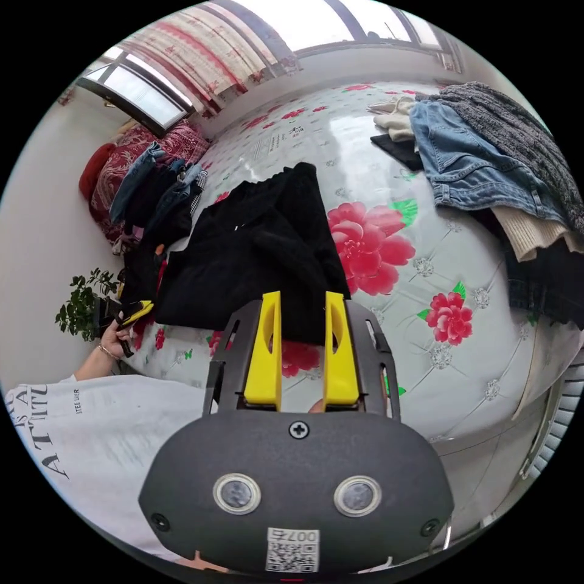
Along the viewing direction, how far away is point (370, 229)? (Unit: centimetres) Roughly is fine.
It's 33 centimetres away.
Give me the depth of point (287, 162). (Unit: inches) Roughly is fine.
Roughly 22 inches from the viewpoint.
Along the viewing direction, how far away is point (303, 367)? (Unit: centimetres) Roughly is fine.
I'd say 31 centimetres.
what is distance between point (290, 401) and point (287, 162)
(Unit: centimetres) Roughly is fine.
Approximately 78 centimetres.
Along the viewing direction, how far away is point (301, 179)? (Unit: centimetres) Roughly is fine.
About 39 centimetres.
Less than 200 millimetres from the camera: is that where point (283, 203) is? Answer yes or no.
No
